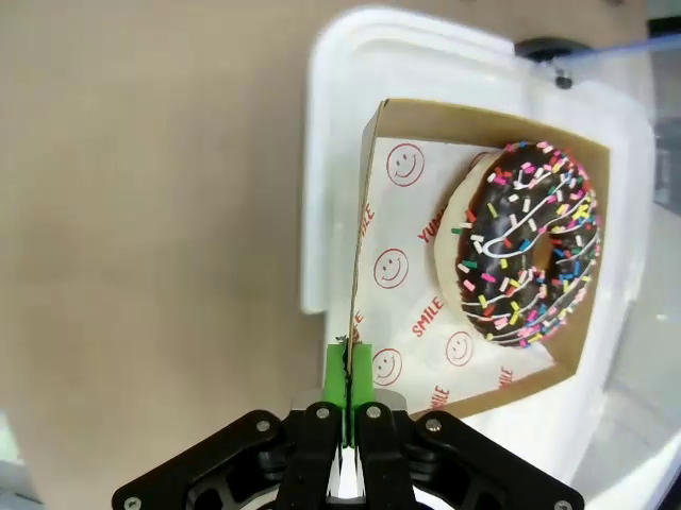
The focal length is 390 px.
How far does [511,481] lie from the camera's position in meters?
0.079

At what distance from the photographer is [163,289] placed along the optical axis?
222 millimetres

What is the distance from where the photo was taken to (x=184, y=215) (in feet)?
0.705

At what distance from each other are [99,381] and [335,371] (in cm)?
19.6

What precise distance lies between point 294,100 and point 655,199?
1.076 ft

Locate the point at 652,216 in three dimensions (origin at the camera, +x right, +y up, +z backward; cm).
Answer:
(28.9, 4.5, -27.2)

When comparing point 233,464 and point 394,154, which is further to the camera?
point 394,154

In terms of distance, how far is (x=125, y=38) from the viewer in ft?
0.590

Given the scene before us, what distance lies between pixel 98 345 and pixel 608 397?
0.449 meters

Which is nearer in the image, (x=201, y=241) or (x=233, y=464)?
(x=233, y=464)

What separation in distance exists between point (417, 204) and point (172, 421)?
8.79 inches

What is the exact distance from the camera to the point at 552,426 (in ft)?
1.080

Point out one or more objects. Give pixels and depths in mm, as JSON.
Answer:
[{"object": "cardboard box", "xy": [426, 318], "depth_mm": 172}]

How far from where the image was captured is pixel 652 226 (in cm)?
27.3

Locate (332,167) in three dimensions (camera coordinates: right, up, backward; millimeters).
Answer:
(-5, 53, -205)

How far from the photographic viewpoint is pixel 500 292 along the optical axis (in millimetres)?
156

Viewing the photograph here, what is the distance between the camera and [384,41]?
19.3 centimetres
